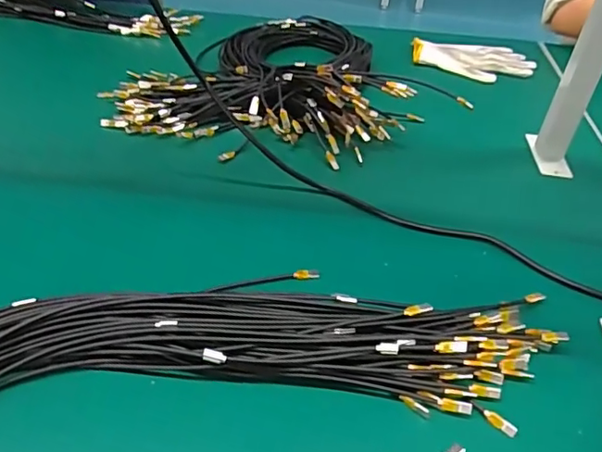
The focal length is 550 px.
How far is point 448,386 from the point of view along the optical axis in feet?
1.369

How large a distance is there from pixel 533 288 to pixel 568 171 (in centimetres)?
23.0

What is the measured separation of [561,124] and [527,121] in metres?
0.123

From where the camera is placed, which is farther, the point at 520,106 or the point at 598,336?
the point at 520,106

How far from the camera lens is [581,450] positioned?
1.286 feet

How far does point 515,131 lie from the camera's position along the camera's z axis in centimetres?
76.6

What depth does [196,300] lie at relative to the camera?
448mm

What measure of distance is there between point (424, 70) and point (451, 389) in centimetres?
63.3

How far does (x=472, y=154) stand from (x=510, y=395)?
14.65 inches

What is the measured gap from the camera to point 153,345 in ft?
1.383

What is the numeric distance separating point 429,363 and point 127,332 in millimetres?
232

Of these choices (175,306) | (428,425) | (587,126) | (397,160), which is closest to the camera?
(428,425)

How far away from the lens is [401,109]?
2.595 ft

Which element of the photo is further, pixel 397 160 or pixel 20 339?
pixel 397 160

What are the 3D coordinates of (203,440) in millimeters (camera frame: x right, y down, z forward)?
(-82, 180, 459)

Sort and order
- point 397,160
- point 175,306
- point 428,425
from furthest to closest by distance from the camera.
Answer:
point 397,160 → point 175,306 → point 428,425

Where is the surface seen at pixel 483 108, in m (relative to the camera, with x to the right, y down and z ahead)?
(0.274, -0.175, 0.827)

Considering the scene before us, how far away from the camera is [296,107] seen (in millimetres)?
729

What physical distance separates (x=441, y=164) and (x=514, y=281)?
0.205 metres

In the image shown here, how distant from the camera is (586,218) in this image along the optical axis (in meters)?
0.613

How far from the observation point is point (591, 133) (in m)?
0.763

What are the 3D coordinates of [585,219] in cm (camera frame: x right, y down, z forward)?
(31.6, -0.8, 61.2)

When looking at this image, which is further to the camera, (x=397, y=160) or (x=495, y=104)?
(x=495, y=104)
